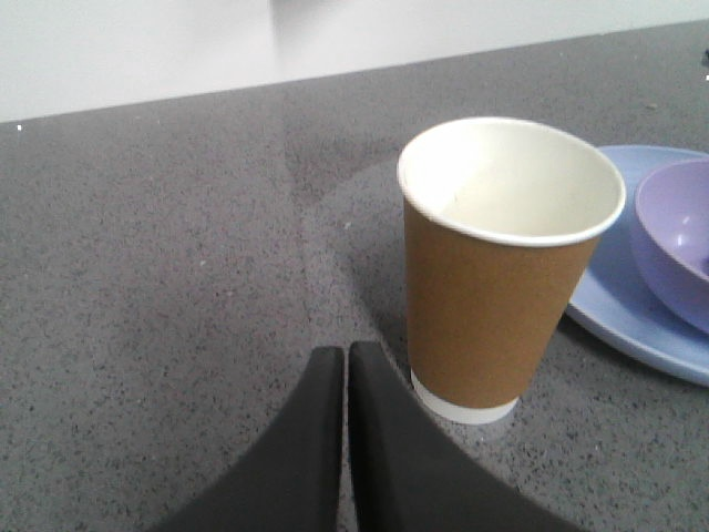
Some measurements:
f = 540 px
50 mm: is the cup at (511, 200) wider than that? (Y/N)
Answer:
Y
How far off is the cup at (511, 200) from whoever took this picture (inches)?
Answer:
10.1 in
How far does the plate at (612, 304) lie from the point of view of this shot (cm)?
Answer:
31.4 cm
